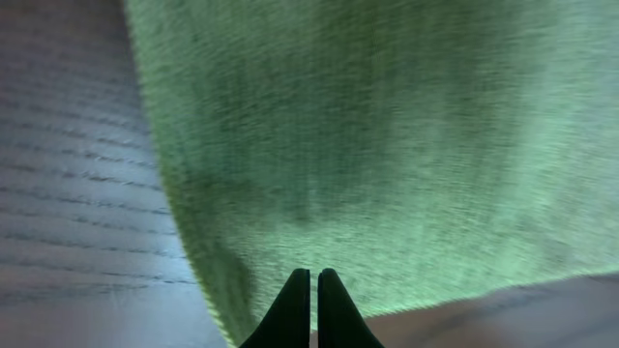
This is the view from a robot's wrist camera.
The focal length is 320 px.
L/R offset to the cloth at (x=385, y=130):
2.5 centimetres right.
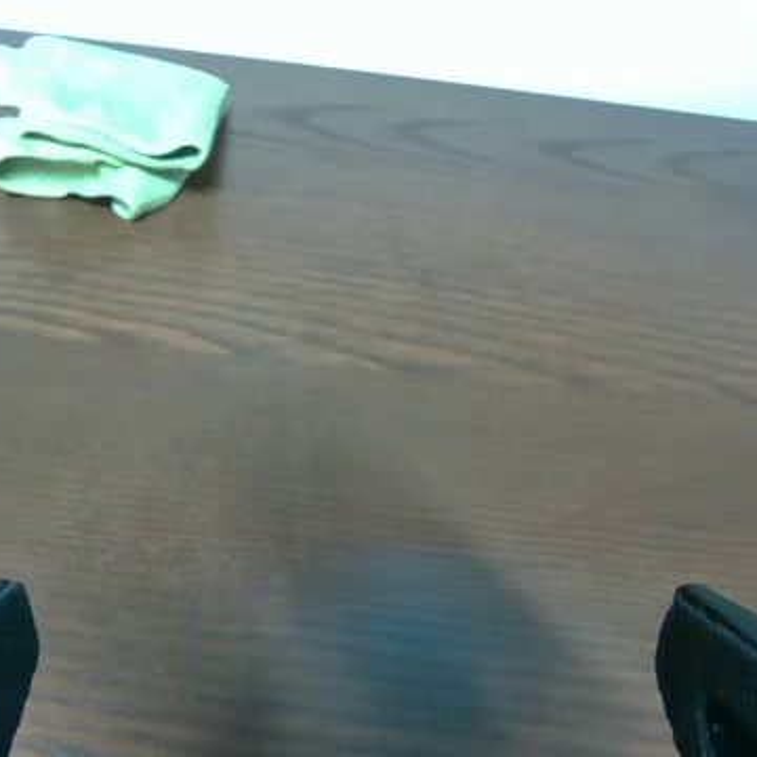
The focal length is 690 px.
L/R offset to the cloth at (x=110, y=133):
12.6 centimetres left.
